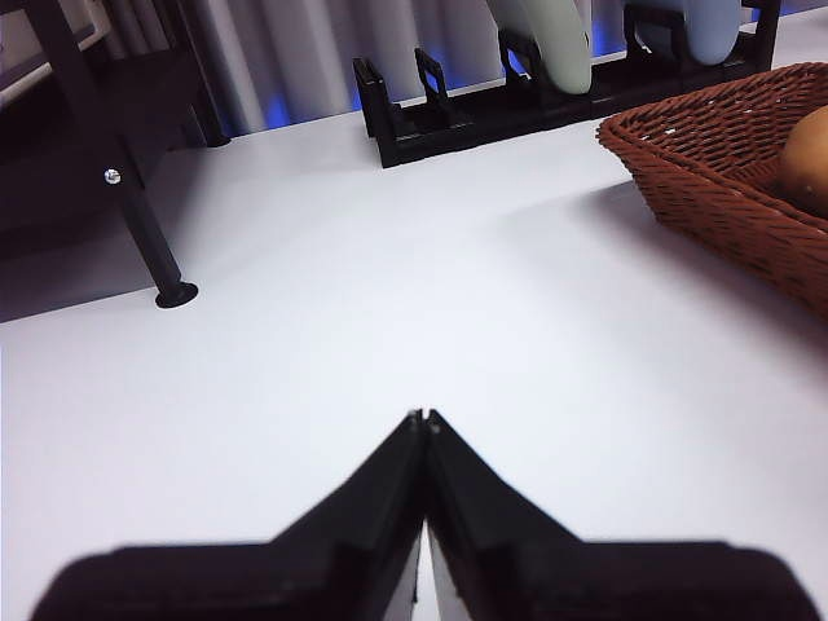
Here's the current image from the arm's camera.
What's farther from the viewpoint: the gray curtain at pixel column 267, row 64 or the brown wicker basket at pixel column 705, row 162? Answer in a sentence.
Looking at the gray curtain at pixel column 267, row 64 and the brown wicker basket at pixel column 705, row 162, the one further back is the gray curtain.

